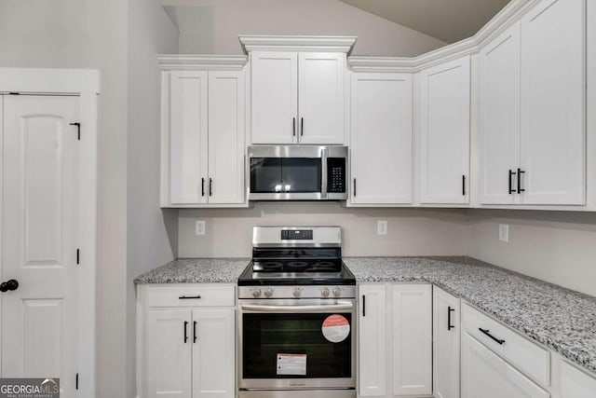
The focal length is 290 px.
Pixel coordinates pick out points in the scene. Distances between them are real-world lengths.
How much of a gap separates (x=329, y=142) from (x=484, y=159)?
105 cm

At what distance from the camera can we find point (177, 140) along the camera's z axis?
2.22 m

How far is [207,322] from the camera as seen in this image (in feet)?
6.17

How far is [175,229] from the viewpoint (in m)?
2.47

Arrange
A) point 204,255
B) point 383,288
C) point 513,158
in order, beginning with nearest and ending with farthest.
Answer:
point 513,158, point 383,288, point 204,255

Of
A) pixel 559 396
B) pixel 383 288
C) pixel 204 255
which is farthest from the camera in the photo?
pixel 204 255

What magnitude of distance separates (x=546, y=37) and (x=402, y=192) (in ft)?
3.93

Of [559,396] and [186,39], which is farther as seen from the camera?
[186,39]

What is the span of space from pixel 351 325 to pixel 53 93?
2.30 metres

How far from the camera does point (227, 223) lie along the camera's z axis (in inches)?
100

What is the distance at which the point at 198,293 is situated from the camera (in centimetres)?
189

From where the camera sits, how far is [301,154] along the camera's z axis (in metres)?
2.17

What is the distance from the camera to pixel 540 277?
1.77m

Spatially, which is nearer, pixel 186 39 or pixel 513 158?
pixel 513 158

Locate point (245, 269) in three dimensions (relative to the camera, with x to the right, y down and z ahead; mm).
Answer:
(-390, 525, 2137)

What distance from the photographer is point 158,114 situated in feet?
7.13

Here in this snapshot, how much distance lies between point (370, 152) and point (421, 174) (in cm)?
43

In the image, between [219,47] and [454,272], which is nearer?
[454,272]

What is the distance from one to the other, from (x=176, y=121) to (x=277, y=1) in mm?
1467

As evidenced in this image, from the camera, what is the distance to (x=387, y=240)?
258cm

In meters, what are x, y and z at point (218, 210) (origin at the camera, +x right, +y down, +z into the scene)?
(-0.70, 0.10, 2.54)

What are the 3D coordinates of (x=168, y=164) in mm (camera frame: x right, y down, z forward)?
(-997, -264, 2211)

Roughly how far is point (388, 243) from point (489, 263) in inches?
30.2
